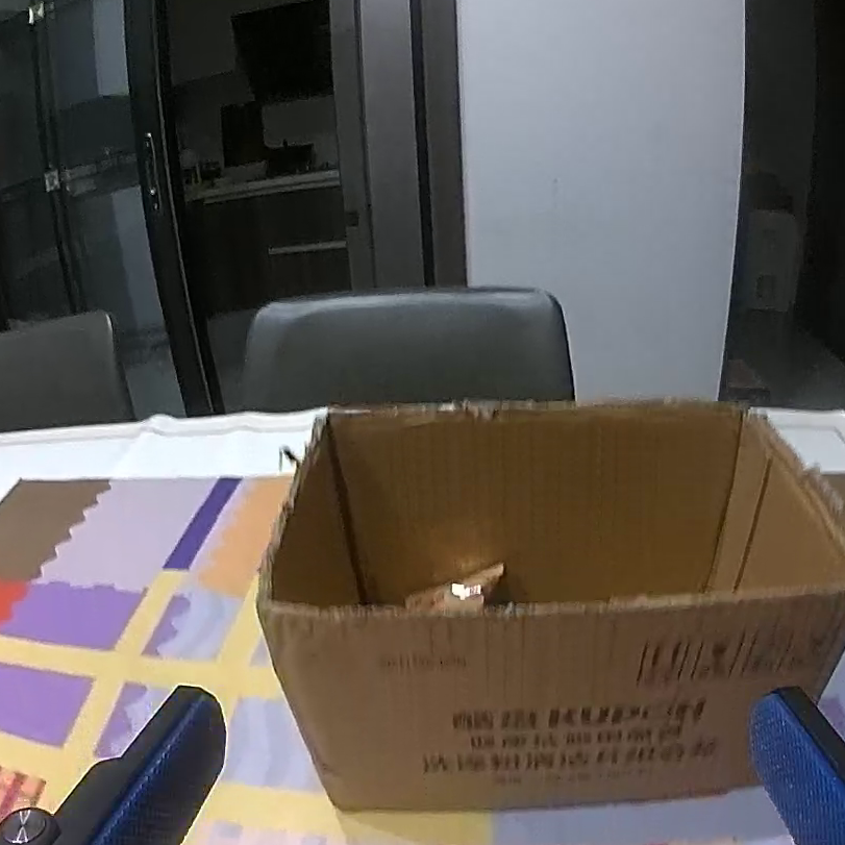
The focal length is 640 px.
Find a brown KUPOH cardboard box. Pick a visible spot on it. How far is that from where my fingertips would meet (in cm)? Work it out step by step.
Where the fingertips would meet: at (486, 676), depth ≈ 13.1 cm
Brown KUPOH cardboard box: at (682, 574), depth ≈ 39.1 cm
Ahead = object depth - fingertip depth = 39.1 - 13.1 = 26.0 cm
Right of the fingertips ≈ 12.4 cm
Down from the fingertips ≈ 0.6 cm
Distance = sqrt(ahead^2 + right^2 + down^2) = sqrt(26.0^2 + 12.4^2 + 0.6^2) = 28.8 cm
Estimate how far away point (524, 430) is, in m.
0.33
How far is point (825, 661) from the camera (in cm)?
23.0
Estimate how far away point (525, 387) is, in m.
0.69
